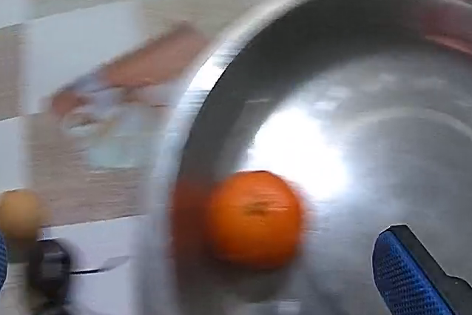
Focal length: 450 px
Turn this photo 90° to the right: does the small dark round fruit at (50, 262) end up below or above the orange at (256, 212)? Answer in JSON.
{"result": "above"}
Turn the image a quarter turn anticlockwise: which of the orange at (256, 212) or the small dark round fruit at (50, 262) is then nearer the left-hand edge? Answer in JSON.
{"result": "the orange"}
Suppose the small dark round fruit at (50, 262) gets packed so it sits right over the orange at (256, 212). In the photo, does the small dark round fruit at (50, 262) move left or right? Answer in JSON.
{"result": "right"}
After a quarter turn clockwise of the image, which of the small dark round fruit at (50, 262) or the orange at (256, 212) lies closer to the left edge? Answer in JSON.
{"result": "the small dark round fruit"}
